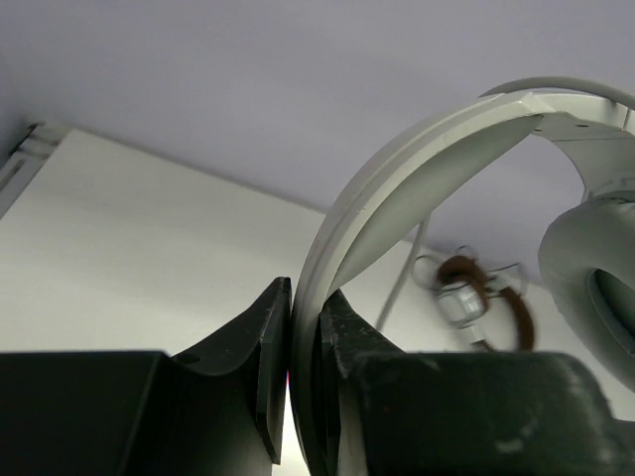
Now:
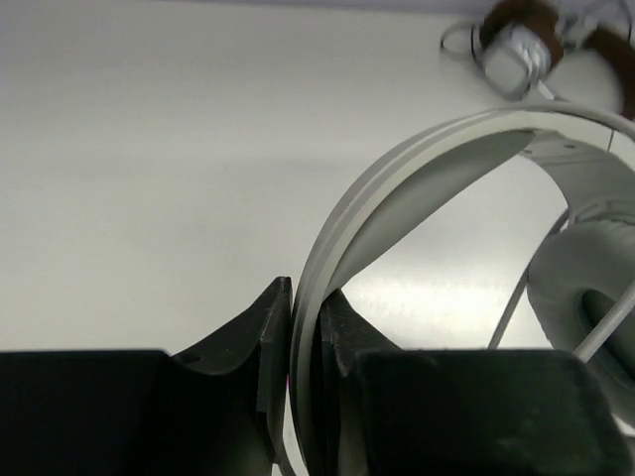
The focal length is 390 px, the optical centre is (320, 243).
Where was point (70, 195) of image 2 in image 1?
[108, 347]
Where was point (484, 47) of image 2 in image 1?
[441, 284]
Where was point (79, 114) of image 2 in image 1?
[126, 267]
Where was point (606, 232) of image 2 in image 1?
moved
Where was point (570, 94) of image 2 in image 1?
[488, 327]
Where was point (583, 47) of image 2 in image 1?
[498, 293]
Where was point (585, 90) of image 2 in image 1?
[497, 326]
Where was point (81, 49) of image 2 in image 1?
[136, 205]
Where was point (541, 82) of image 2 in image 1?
[476, 323]
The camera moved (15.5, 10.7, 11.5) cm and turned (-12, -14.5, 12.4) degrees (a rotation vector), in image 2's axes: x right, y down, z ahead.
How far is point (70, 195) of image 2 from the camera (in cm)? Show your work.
Match in image 1: (108, 347)
Lens distortion: small
Corrected for the turn = (108, 347) rotated by (12, 14.5, -12.4) degrees = (243, 285)
Shift in x = 243 − 70 = 173 px
Pixels from centre = 243 − 320 = -77 px
Depth = (focal length × move right − pixels from centre × move ahead) / shift = (390 × 15.5 − (-77) × 11.5) / 173 = (6045 − (-885.5)) / 173 = 6930.5 / 173 = 40.1 cm
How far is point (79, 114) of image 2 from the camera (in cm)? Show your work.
Match in image 1: (126, 267)
Lens distortion: small
Corrected for the turn = (126, 267) rotated by (12, 14.5, -12.4) degrees = (237, 214)
Shift in x = 237 − 79 = 158 px
Pixels from centre = 237 − 320 = -83 px
Depth = (focal length × move right − pixels from centre × move ahead) / shift = (390 × 15.5 − (-83) × 11.5) / 158 = (6045 − (-954.5)) / 158 = 6999.5 / 158 = 44.3 cm
